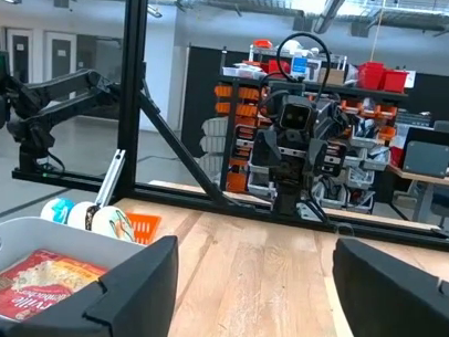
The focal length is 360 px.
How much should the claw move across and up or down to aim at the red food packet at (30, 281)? left by 20.5 centimeters, down by 16.2 centimeters
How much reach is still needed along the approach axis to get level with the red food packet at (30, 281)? approx. 21.1 centimeters
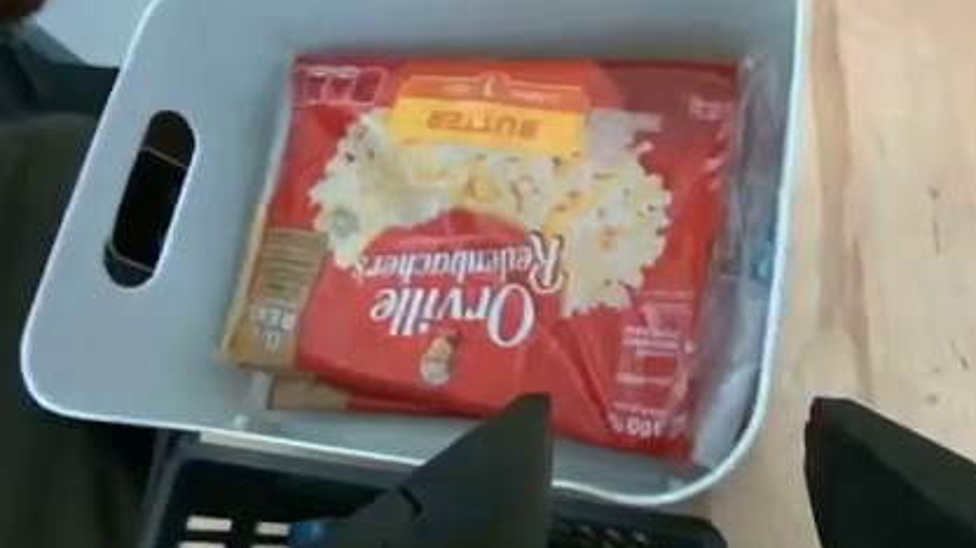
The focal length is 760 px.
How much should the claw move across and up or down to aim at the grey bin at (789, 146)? right by 2.8 centimeters, up by 2.9 centimeters
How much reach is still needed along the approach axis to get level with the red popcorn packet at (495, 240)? approx. 10.6 centimeters
